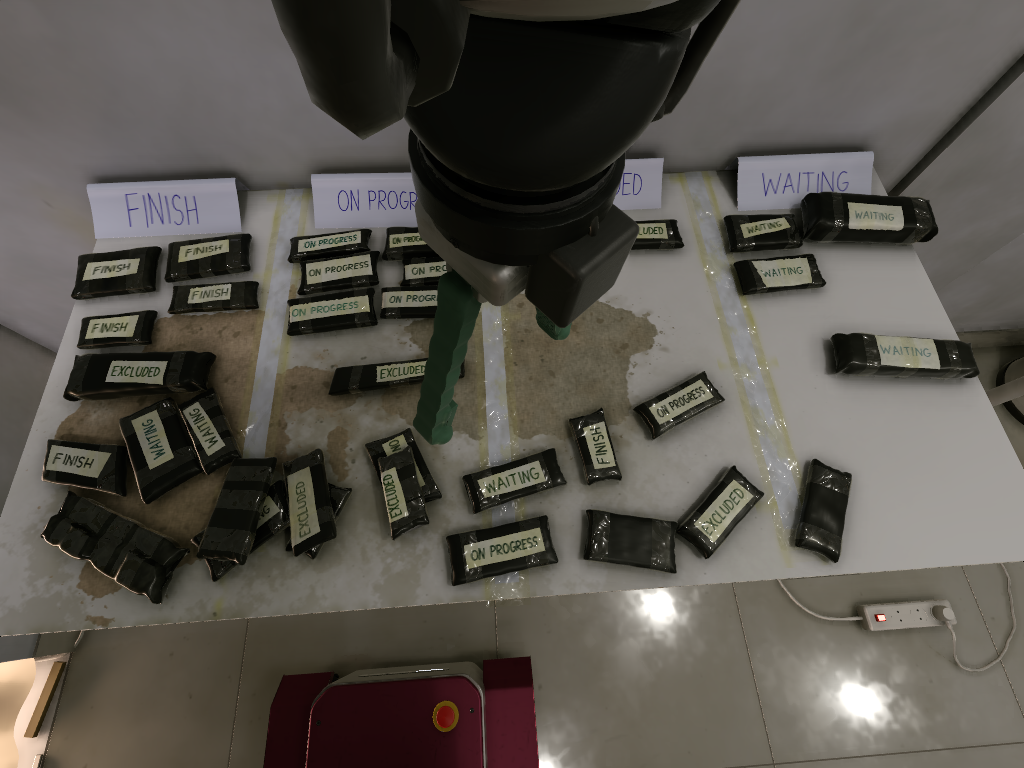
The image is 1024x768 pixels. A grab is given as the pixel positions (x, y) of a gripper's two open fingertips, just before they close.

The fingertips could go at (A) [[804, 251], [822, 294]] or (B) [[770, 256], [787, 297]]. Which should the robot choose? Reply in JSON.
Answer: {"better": "B", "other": "off_balance"}

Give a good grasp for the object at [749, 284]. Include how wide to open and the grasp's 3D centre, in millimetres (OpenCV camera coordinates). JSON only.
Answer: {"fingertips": [[770, 255], [790, 298]], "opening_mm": 75, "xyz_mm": [380, -152, 667]}

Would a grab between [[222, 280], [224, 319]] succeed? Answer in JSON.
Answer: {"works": true}

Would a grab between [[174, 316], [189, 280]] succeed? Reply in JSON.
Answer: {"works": false, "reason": "off_balance"}

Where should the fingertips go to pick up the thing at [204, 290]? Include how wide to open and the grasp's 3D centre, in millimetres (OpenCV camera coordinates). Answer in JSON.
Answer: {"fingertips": [[223, 321], [261, 276]], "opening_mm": 82, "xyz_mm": [-369, -117, 646]}

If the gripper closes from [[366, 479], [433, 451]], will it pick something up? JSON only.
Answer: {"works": true}

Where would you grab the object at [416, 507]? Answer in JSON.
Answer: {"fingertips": [[376, 492], [437, 465]]}

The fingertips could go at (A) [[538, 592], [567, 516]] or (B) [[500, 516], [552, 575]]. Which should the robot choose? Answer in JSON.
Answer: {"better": "B", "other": "slips"}

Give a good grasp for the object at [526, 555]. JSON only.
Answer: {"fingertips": [[494, 517], [507, 584]]}

